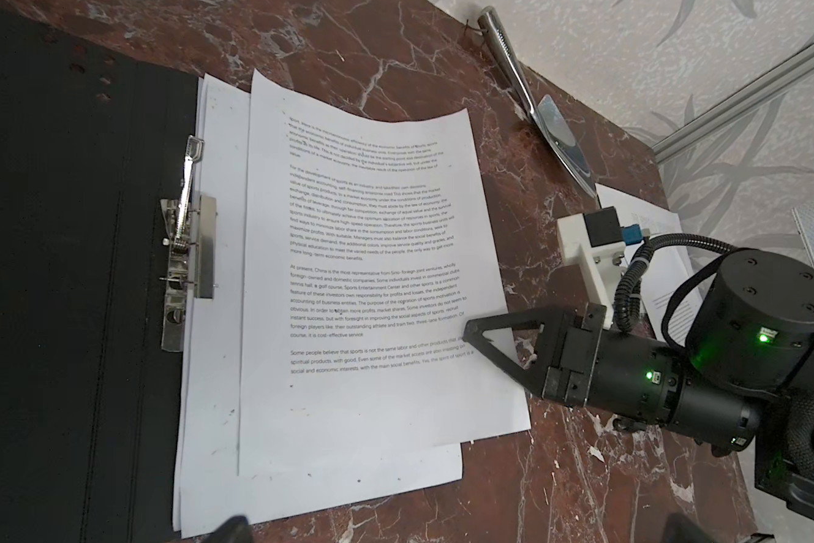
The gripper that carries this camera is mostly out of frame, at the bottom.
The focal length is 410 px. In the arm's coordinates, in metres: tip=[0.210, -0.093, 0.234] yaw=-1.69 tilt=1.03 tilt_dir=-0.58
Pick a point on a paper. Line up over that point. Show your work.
Paper: pixel (371, 252)
Spot straight below the gripper: (237, 515)
Gap right in the image ≈ 0.072 m
Gap up in the image ≈ 0.199 m
Image right, in the arm's axes = (cos(yaw), sin(yaw)) = (cos(-1.69), sin(-1.69)) = (-0.119, -0.993)
Image up, in the arm's axes = (-sin(yaw), cos(yaw)) = (0.993, -0.119)
Move = gap right × image right + gap up × image up = 0.072 × (-0.119, -0.993) + 0.199 × (0.993, -0.119) = (0.189, -0.095) m
New position = tip + move = (0.210, -0.093) + (0.189, -0.095) = (0.399, -0.188) m
Length of the move = √(0.189² + (-0.095)²) = 0.212 m
Lined up to begin with (within 0.02 m)? 0.212 ≥ 0.02, so no
